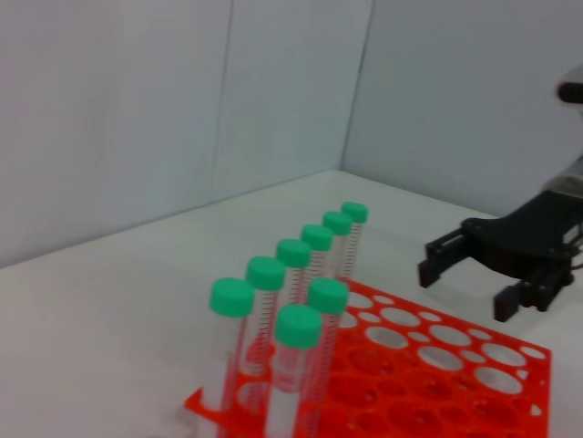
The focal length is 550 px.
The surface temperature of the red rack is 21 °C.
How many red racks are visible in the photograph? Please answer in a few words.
One red rack
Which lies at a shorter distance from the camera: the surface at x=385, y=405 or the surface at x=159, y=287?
the surface at x=385, y=405
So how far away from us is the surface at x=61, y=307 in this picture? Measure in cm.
approximately 44.0 centimeters
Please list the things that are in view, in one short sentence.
In view are clear tubes with green caps, a red rack with round holes, a black gripper-like device, a white surface and pale walls.
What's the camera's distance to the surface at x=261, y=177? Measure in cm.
approximately 80.5 centimeters
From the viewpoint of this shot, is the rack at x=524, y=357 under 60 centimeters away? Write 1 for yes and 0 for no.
1
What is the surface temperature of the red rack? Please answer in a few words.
21 °C
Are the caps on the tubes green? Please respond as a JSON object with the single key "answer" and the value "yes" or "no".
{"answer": "yes"}
